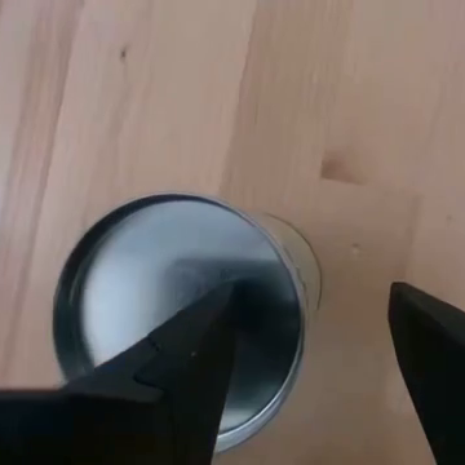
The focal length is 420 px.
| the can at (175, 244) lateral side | left |
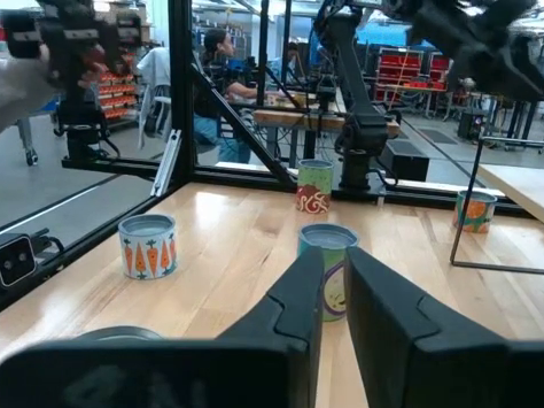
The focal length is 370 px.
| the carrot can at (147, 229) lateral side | left |
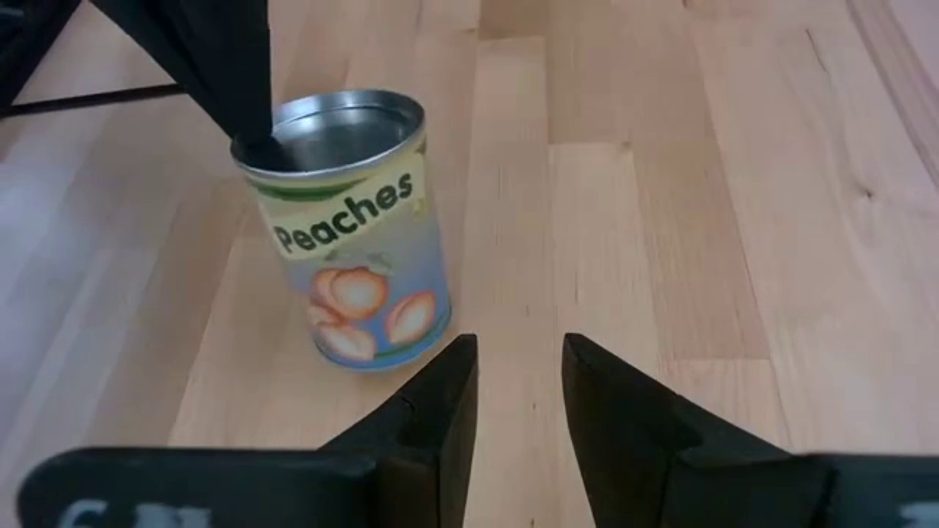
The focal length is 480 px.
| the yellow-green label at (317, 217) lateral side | left |
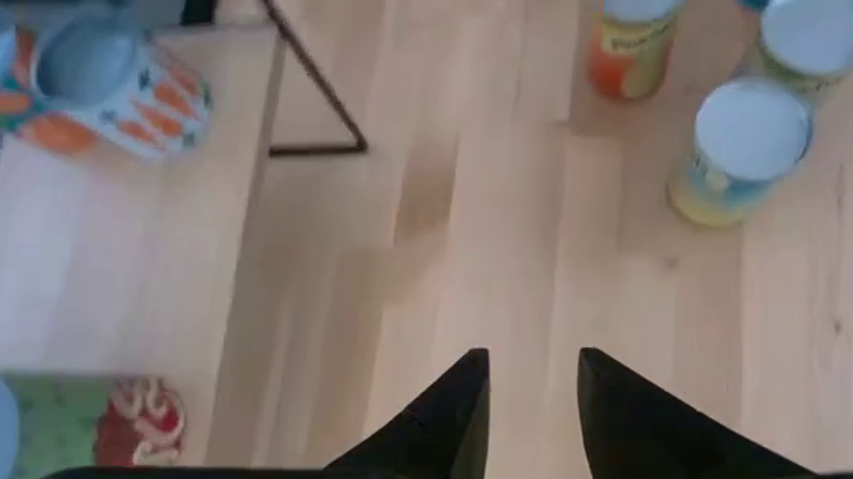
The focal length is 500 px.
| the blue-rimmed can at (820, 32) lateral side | right |
